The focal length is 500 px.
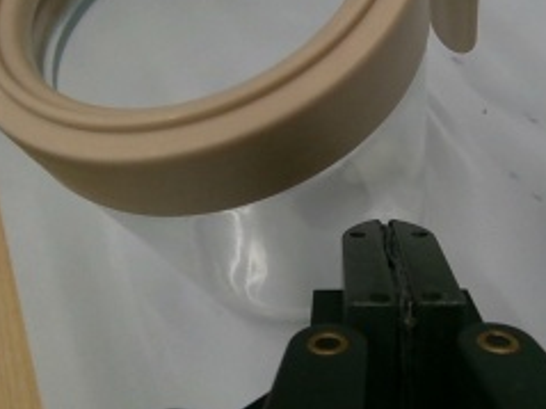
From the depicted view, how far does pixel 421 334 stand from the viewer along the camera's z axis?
72 millimetres

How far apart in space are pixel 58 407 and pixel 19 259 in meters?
0.057

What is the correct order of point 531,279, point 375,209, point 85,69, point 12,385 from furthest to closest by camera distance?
point 85,69
point 12,385
point 375,209
point 531,279

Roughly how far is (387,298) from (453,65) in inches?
5.07

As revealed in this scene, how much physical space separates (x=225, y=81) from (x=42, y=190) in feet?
0.263

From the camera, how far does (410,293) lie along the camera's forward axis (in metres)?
0.076

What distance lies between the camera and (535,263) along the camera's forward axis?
0.446ft

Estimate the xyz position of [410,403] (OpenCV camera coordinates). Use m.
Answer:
(0.021, 0.031, 0.073)

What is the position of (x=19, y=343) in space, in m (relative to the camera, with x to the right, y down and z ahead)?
(-0.087, 0.049, 0.184)

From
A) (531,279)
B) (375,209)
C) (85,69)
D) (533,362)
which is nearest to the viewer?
(533,362)

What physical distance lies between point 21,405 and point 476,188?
0.540 ft

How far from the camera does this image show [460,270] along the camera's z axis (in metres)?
0.141

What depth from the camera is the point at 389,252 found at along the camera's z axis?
3.72 inches

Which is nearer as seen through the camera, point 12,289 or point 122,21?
point 12,289

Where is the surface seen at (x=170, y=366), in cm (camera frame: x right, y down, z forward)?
(-3.0, 4.9, 15.3)

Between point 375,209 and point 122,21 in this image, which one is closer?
point 375,209

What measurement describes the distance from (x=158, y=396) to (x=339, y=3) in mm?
163

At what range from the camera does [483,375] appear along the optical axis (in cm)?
5.8

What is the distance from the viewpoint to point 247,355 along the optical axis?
0.148 meters

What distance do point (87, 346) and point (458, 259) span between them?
0.119m

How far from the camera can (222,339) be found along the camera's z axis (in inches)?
6.02

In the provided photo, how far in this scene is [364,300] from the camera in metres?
0.076

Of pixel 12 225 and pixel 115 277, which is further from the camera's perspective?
pixel 12 225
